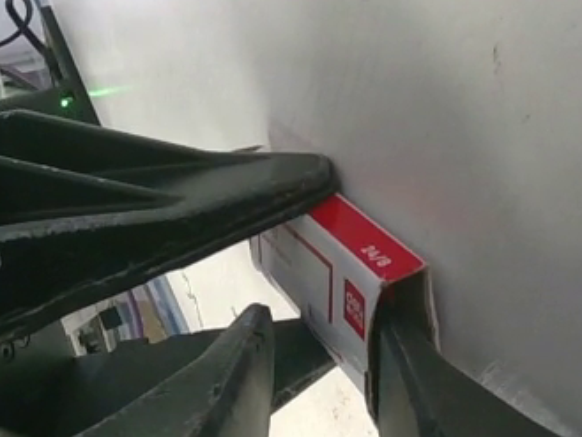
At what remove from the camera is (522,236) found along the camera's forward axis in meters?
0.106

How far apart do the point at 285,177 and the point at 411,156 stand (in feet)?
0.110

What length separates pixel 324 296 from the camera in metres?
0.156

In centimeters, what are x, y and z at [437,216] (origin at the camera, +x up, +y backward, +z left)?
(0.0, -12.6, -2.7)

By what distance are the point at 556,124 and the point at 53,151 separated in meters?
0.120

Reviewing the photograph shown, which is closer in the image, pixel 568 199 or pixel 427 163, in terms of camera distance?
pixel 568 199

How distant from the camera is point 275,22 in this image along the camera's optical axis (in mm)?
166

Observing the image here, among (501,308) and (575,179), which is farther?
(501,308)

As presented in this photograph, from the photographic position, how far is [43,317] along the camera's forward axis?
4.90 inches

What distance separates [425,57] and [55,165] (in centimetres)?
9.7

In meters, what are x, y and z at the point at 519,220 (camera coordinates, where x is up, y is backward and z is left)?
(0.000, -0.105, -0.035)

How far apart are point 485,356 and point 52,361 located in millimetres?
115

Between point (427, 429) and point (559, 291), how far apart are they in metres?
0.035

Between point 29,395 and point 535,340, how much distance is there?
0.124 meters

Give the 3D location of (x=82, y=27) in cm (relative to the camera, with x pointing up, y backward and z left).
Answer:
(12.1, -44.8, 13.2)

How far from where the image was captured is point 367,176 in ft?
0.483

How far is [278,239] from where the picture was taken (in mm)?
175

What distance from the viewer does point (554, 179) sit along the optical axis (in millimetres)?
95

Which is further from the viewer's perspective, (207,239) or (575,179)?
(207,239)

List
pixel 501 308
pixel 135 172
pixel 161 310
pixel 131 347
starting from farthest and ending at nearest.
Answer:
pixel 161 310 > pixel 131 347 > pixel 135 172 > pixel 501 308

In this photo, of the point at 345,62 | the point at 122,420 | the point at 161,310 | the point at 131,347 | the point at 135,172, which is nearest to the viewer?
the point at 122,420

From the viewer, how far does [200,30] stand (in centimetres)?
22.4

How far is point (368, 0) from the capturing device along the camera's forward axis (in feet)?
0.412
